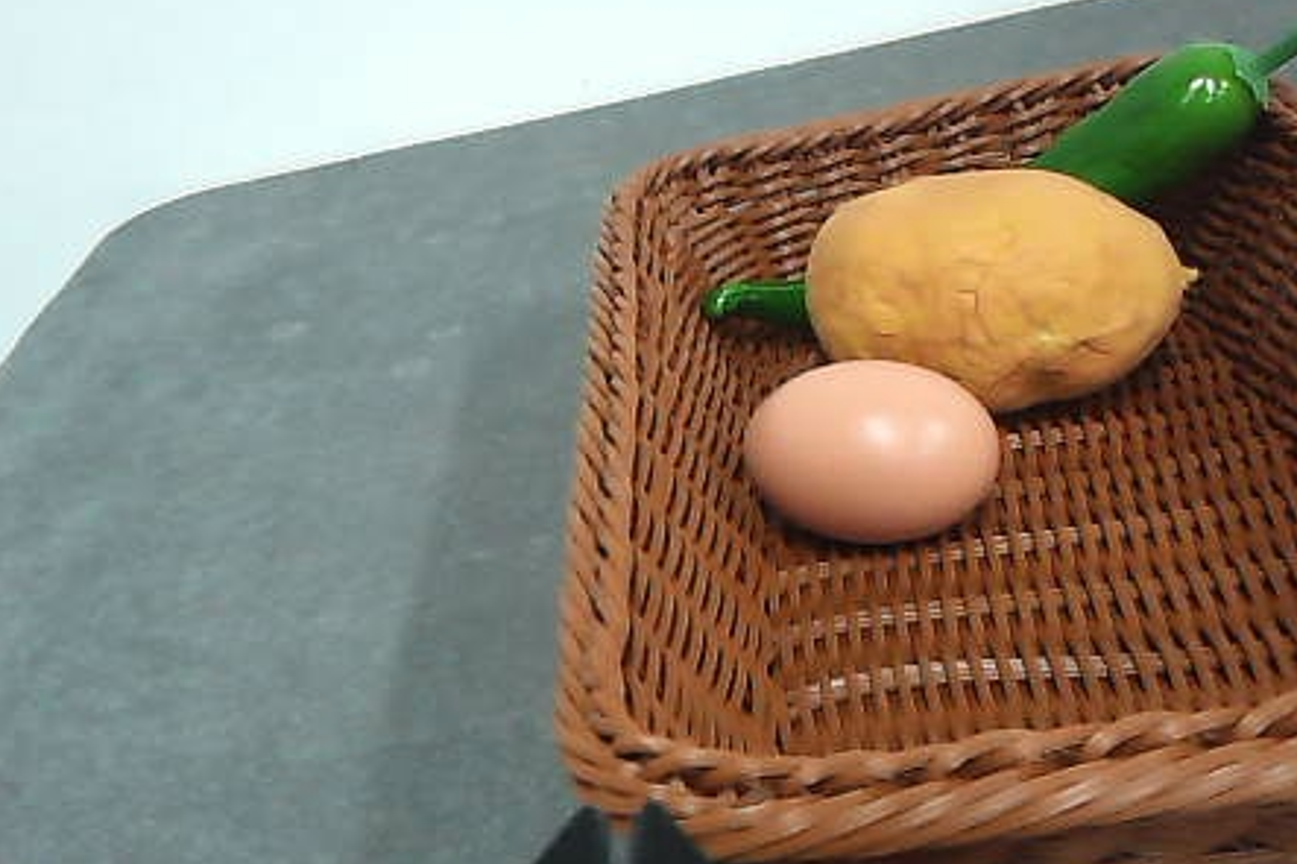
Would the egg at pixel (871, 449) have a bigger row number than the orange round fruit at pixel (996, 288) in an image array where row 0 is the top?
yes
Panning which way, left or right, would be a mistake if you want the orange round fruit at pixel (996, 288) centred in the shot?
left
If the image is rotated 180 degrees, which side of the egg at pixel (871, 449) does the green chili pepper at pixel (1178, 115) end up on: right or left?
left
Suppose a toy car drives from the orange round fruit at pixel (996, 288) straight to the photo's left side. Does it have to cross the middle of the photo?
yes
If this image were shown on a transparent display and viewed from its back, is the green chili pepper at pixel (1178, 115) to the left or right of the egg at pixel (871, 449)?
left
